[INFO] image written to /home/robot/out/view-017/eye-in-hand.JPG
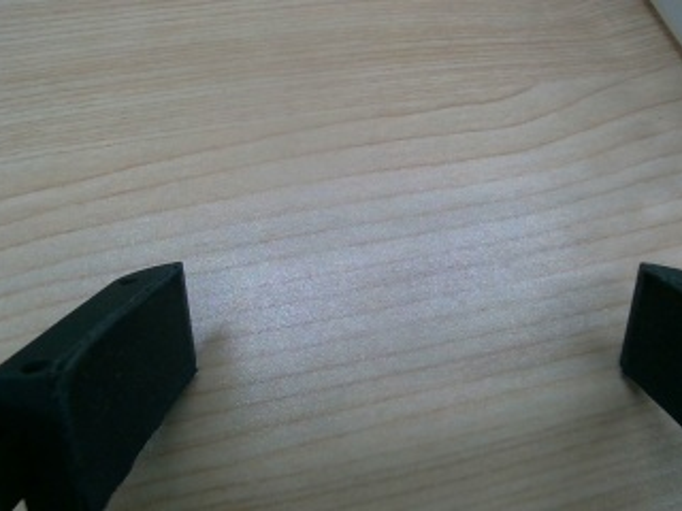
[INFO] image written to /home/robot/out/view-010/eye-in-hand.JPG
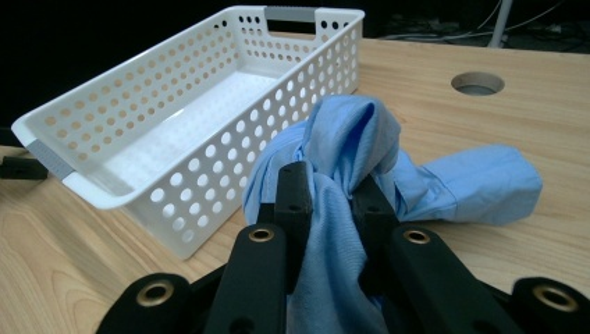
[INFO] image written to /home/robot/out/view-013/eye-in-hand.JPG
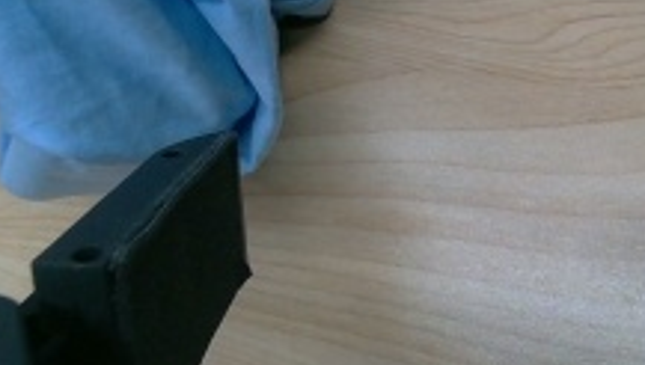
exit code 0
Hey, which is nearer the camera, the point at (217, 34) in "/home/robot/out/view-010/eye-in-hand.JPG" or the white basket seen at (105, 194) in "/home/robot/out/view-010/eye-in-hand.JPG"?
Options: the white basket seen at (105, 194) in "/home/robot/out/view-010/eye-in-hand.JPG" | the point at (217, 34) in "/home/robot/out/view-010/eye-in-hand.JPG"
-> the white basket seen at (105, 194) in "/home/robot/out/view-010/eye-in-hand.JPG"
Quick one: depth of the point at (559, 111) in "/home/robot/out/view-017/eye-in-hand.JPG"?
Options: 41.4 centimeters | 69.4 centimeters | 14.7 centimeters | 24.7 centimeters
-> 14.7 centimeters
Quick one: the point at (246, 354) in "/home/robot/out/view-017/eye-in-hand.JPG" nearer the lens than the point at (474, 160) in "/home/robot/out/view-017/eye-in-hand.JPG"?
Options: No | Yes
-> Yes
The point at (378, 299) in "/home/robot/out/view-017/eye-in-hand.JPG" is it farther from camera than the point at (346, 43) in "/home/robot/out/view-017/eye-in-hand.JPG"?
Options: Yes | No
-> No
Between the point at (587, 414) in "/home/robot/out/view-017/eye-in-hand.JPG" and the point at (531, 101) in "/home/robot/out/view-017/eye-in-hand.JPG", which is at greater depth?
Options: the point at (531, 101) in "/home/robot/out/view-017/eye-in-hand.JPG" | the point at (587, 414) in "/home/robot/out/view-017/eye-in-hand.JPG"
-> the point at (531, 101) in "/home/robot/out/view-017/eye-in-hand.JPG"
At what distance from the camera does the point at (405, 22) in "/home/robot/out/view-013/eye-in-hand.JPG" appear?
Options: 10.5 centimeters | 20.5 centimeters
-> 20.5 centimeters
